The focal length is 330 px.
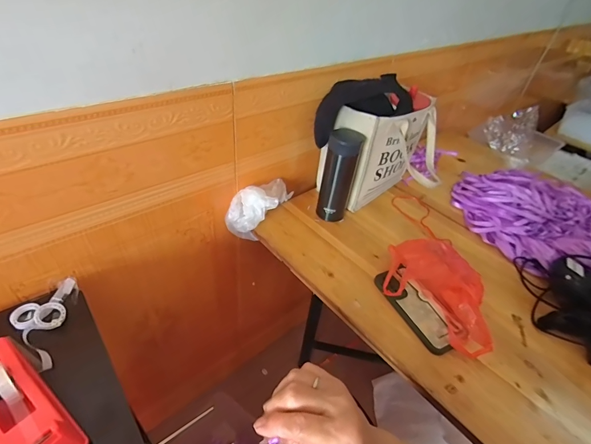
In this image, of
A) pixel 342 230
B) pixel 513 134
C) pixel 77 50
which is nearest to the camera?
pixel 77 50

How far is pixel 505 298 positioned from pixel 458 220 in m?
0.23

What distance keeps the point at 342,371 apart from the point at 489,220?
0.83 meters

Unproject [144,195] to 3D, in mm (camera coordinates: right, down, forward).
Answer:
(-256, -45, 554)

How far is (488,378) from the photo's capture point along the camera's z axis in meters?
0.49

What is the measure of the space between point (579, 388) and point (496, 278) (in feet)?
0.69

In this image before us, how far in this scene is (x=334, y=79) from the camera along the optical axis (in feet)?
2.33

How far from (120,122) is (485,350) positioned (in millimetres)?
622

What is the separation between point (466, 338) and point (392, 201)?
1.248 feet

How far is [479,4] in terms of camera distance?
1092 mm

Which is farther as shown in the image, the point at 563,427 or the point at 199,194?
the point at 199,194

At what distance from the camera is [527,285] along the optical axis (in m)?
0.62

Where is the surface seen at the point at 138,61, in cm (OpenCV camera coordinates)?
(-21.2, -21.7, 44.5)

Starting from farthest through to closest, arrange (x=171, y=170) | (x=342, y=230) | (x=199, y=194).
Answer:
1. (x=342, y=230)
2. (x=199, y=194)
3. (x=171, y=170)

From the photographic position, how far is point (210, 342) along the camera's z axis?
3.232 ft

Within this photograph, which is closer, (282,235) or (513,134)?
(282,235)

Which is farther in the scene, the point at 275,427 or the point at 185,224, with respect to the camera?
the point at 185,224

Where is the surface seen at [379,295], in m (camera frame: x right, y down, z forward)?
(0.148, 0.131, 0.581)

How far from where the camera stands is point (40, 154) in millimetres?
422

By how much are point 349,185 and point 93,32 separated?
1.606ft

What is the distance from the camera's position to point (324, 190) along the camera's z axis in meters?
0.70

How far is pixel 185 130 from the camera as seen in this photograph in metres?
0.54

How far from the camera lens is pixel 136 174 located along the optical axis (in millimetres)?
521
